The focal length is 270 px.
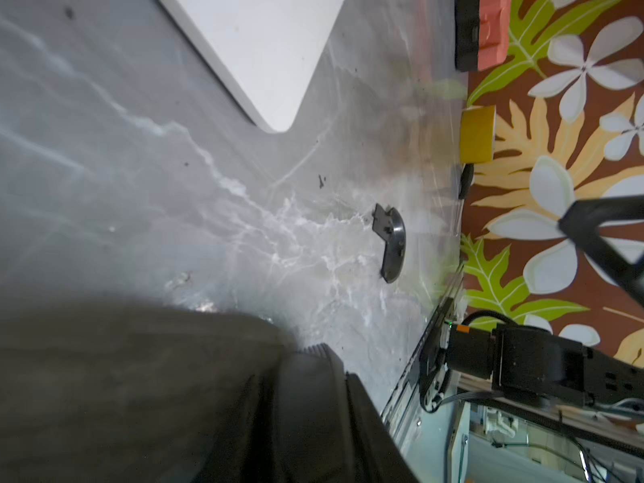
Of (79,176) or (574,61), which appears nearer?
(79,176)

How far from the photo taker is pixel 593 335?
1.907 feet

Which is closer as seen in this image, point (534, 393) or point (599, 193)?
point (534, 393)

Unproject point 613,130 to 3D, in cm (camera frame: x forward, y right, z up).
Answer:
(51.6, 50.9, 18.3)

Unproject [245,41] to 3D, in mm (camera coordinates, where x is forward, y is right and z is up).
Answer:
(83, -24, 59)

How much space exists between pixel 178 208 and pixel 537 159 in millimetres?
703

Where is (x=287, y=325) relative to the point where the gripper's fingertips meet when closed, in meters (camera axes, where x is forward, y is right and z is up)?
(0.027, -0.009, 0.014)

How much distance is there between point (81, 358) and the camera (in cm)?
5.8

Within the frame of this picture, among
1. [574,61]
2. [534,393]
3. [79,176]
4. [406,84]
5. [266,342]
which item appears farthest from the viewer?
[574,61]

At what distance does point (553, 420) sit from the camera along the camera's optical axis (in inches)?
24.13

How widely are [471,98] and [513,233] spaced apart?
290 millimetres

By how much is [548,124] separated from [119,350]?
2.411 feet

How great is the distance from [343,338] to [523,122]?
2.072 ft

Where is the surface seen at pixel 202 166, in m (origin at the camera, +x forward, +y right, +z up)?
(0.081, -0.037, 0.022)

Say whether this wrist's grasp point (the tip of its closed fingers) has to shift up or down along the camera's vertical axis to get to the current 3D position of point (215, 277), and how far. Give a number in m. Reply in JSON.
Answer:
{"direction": "up", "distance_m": 0.038}

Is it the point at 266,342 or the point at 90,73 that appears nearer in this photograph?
the point at 90,73

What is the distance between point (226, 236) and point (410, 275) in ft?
0.782

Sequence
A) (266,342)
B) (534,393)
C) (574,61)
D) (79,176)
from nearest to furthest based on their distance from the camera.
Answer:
(79,176) < (266,342) < (534,393) < (574,61)

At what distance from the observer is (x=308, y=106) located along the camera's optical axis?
0.409 feet

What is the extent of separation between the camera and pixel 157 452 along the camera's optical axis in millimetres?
75

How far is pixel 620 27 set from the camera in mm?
491

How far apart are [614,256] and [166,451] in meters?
0.204

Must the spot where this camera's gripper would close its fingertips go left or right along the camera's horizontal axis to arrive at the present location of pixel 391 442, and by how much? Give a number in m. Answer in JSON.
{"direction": "right", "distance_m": 0.024}

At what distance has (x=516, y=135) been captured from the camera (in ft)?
1.931

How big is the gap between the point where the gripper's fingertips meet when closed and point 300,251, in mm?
55

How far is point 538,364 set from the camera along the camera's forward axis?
0.336m

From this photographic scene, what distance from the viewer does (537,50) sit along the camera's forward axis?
0.550m
